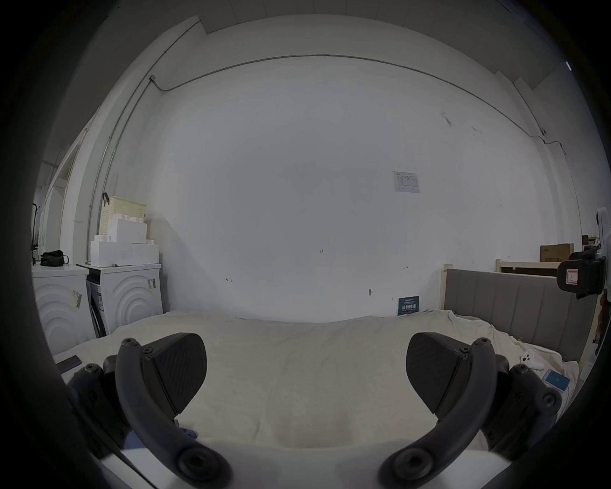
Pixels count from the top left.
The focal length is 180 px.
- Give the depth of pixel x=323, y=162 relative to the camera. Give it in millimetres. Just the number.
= 1209
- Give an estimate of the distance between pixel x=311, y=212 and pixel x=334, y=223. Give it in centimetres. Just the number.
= 17
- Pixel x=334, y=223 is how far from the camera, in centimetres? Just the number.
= 119
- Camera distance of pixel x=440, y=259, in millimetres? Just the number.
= 1133
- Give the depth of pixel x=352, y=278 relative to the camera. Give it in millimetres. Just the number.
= 1158
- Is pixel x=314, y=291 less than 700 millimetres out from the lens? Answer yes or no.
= No.
